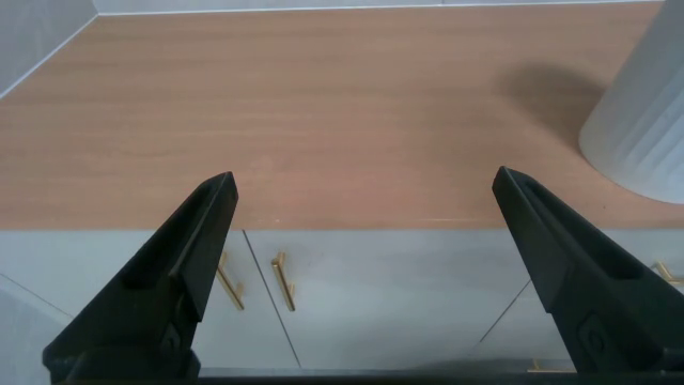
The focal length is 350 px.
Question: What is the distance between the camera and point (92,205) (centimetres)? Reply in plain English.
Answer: Point (92,205) has a depth from the camera of 38.6 cm.

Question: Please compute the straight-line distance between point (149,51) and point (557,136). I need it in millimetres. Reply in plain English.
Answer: Taking depth into account, point (149,51) and point (557,136) are 673 mm apart.

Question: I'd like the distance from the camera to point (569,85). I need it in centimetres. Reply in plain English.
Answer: Point (569,85) sits 54.2 cm from the camera.

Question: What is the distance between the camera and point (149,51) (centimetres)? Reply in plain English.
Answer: Point (149,51) lies at roughly 61.0 cm from the camera.

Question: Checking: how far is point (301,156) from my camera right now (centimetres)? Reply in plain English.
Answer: Point (301,156) sits 42.9 cm from the camera.

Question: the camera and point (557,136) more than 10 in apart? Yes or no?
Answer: Yes.

